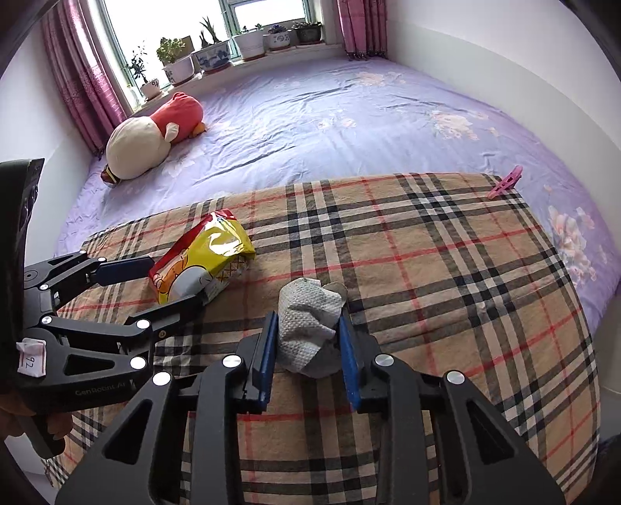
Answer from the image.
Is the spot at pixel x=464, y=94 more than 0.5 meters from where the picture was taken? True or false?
True.
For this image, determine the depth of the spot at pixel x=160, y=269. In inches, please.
6.1
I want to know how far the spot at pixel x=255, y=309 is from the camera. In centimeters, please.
14.5
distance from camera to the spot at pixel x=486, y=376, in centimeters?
9.4
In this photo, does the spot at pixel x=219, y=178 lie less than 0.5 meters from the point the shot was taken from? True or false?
False.
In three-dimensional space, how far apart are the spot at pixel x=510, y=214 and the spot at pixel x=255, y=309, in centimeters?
22.7
